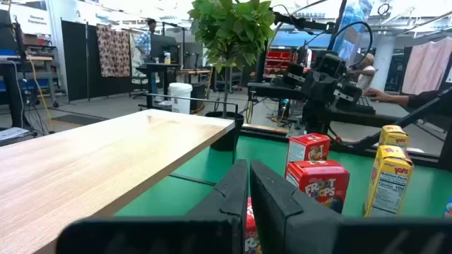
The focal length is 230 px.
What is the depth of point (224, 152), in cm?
66.2
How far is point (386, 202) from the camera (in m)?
0.362
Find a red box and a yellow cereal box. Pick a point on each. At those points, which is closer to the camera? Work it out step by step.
Red box: pixel (320, 176), depth ≈ 30.4 cm
Yellow cereal box: pixel (394, 137), depth ≈ 49.8 cm
Compare the depths: 30.4 < 49.8
Closer: red box
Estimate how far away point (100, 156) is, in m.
0.250
